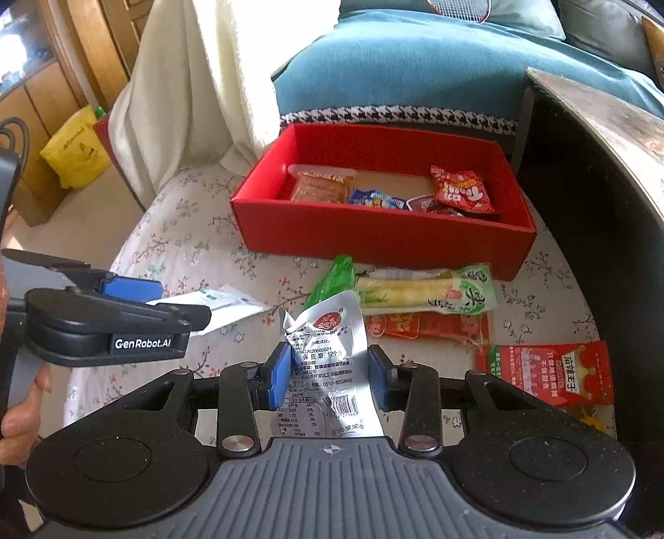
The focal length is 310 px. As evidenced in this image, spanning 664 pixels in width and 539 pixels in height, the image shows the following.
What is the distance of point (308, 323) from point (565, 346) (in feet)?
0.733

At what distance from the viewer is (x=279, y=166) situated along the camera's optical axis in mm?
360

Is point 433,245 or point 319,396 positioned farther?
point 433,245

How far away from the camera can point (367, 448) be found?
56 millimetres

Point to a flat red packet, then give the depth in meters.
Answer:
(427, 326), 0.245 meters

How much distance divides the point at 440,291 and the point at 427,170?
0.695ft

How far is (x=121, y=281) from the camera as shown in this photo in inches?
7.12

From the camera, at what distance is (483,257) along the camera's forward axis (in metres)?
0.258

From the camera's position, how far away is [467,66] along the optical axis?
301 mm

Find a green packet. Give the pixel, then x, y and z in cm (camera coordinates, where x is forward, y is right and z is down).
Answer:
(419, 287), at (25.4, 7.4, 0.6)

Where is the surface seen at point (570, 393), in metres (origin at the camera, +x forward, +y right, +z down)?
(0.179, 0.190, 0.090)

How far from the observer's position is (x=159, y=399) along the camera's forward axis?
7.4 centimetres

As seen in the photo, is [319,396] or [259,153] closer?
[319,396]

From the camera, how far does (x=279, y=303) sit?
283mm

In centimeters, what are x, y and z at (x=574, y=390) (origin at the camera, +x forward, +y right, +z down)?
(17.9, 19.5, 8.8)

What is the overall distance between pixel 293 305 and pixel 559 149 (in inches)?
13.67

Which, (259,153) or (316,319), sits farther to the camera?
(259,153)

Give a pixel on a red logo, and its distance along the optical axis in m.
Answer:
(327, 321), 0.141 m

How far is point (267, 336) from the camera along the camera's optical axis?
10.42 inches

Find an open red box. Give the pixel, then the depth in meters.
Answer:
(373, 236), 0.271 meters

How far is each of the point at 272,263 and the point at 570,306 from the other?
1.024 ft
